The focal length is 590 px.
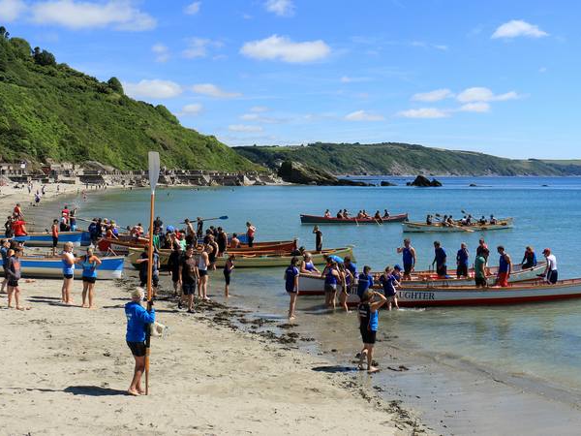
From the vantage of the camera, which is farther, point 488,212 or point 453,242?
point 488,212

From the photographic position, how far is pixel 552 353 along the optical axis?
14.1m

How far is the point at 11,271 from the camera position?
14086 mm

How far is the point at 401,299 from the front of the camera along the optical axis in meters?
18.5

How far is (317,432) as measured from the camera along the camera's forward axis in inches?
329

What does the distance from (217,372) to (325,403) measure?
2.29m

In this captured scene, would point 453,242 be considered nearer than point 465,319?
No

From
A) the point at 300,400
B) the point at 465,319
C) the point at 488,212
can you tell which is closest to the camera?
the point at 300,400

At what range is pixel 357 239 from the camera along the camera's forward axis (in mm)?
42647

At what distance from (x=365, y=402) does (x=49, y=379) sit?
523 cm

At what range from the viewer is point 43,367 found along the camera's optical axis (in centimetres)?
1018

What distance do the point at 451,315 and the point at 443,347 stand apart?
3.63 m

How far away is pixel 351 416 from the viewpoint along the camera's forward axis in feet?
30.3

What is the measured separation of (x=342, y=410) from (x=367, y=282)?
7.05 m

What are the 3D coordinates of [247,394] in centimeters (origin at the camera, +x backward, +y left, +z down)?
(-982, 72, 294)

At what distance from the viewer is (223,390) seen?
9910 mm

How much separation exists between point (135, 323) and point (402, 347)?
751cm

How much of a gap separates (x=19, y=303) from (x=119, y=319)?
266 centimetres

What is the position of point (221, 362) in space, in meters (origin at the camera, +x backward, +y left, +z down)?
(-11.65, 1.37, 2.86)

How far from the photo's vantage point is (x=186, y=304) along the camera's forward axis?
1734 centimetres

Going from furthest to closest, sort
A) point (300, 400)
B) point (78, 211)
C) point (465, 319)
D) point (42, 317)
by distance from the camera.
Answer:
point (78, 211), point (465, 319), point (42, 317), point (300, 400)

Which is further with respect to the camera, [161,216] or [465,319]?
[161,216]

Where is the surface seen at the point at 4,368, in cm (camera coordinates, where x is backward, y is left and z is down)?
(-993, 483, 254)
